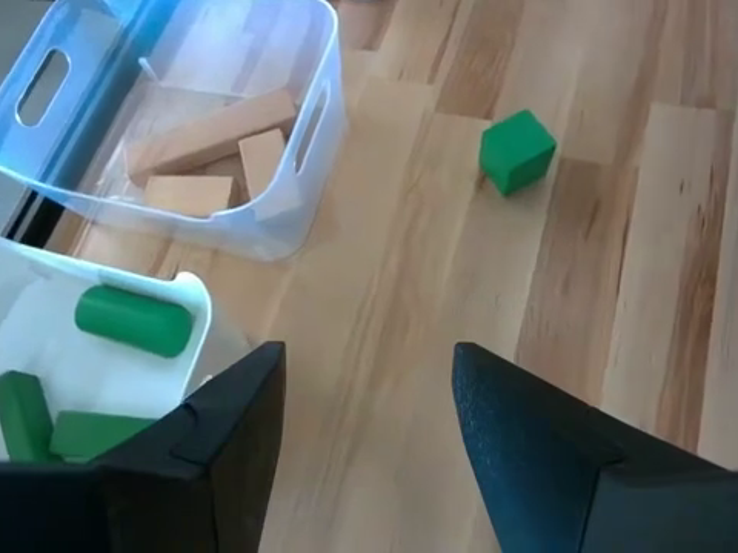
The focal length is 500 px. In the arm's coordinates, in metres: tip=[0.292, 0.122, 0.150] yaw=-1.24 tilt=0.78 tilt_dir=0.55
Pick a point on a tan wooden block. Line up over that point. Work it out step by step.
Tan wooden block: at (200, 140)
Going straight down, the gripper lands at: (420, 440)
Gap right in the image ≈ -0.132 m
Gap up in the image ≈ 0.193 m
Image right, in the arm's axes = (cos(yaw), sin(yaw)) = (cos(-1.24), sin(-1.24)) = (0.325, -0.946)
Image up, in the arm's axes = (-sin(yaw), cos(yaw)) = (0.946, 0.325)
Move = gap right × image right + gap up × image up = -0.132 × (0.325, -0.946) + 0.193 × (0.946, 0.325) = (0.140, 0.188) m
New position = tip + move = (0.292, 0.122) + (0.140, 0.188) = (0.432, 0.310) m
Length of the move = √(0.140² + 0.188²) = 0.234 m
Already lined up (within 0.02 m)? 0.234 ≥ 0.02, so no
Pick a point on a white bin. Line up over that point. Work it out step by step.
White bin: at (2, 289)
Going straight down, the gripper lands at: (420, 440)
Gap right in the image ≈ -0.264 m
Gap up in the image ≈ 0.097 m
Image right, in the arm's axes = (cos(yaw), sin(yaw)) = (cos(-1.24), sin(-1.24)) = (0.325, -0.946)
Image up, in the arm's axes = (-sin(yaw), cos(yaw)) = (0.946, 0.325)
Move = gap right × image right + gap up × image up = -0.264 × (0.325, -0.946) + 0.097 × (0.946, 0.325) = (0.006, 0.281) m
New position = tip + move = (0.292, 0.122) + (0.006, 0.281) = (0.298, 0.403) m
Length of the move = √(0.006² + 0.281²) = 0.281 m
Already lined up (within 0.02 m)? 0.281 ≥ 0.02, so no
